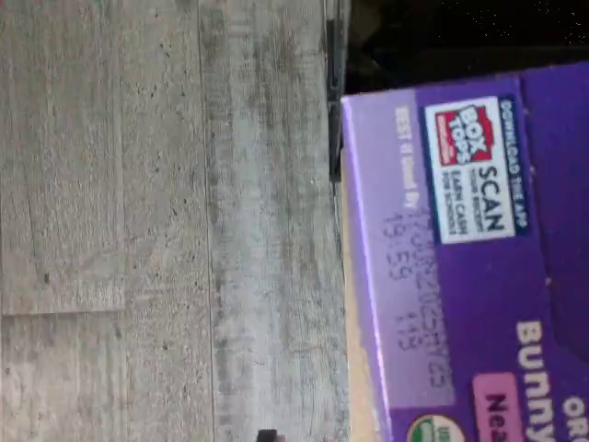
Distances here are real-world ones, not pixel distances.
**how far away is the spot at pixel (477, 49) from the spot at pixel (283, 75)
Roughly is fine. Write numbers in words.**
Seventeen centimetres.

**how far away is the spot at pixel (544, 101) from the spot at pixel (297, 40)
Roughly is fine. Write numbers in words.**
Thirty-one centimetres.

**how far away is the spot at pixel (190, 75) from the spot at pixel (443, 411)
Roughly is fine. Write numbers in words.**
Thirty-three centimetres.

**Determine whether the spot at pixel (297, 40) is positioned farther from the camera than the spot at pixel (477, 49). (yes/no)**
Yes.

**how far behind the spot at pixel (544, 101), depth-wise, is the spot at pixel (283, 75)? Roughly is fine. Write numbers in words.**
Twenty-eight centimetres.

**Given the spot at pixel (443, 411) and the spot at pixel (190, 75), return the one farther from the camera.**
The spot at pixel (190, 75).

**How far back from the lens is the spot at pixel (162, 48)? Roughly is fine. Write numbers in words.**
Thirty-eight centimetres.

